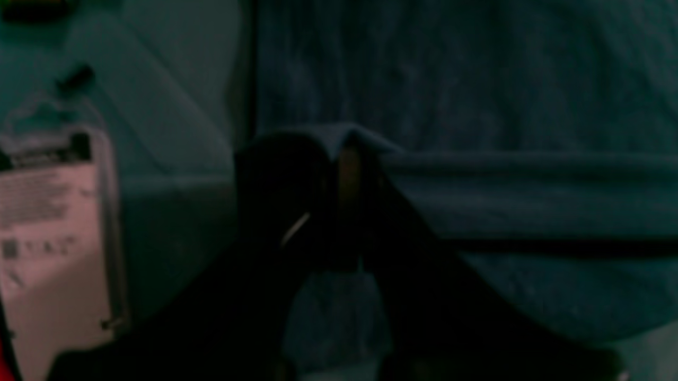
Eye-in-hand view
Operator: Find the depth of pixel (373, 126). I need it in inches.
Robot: Maybe 5.7 in.
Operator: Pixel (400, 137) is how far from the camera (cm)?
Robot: Around 14.7 cm.
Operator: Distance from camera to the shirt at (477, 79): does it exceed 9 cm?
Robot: yes
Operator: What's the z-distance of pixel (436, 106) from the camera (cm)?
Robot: 15.1 cm.
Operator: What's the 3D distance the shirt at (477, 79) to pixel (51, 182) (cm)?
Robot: Somewhere around 19.8 cm.
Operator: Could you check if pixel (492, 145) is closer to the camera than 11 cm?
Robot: no
